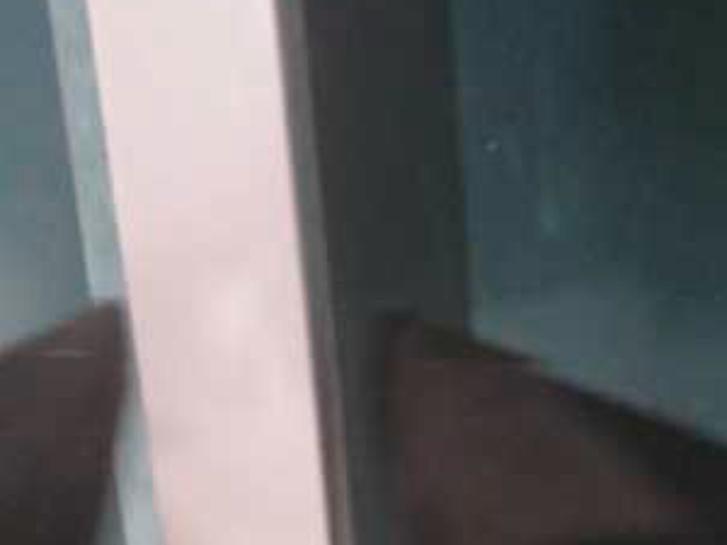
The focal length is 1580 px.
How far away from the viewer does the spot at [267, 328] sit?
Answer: The depth is 125 mm.
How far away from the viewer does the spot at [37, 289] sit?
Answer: The depth is 164 mm.
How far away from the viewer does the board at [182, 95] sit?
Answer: The depth is 119 mm.
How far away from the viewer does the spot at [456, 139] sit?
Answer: The depth is 170 mm.
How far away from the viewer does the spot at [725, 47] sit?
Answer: The depth is 157 mm.
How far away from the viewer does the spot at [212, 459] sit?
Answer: The depth is 129 mm.
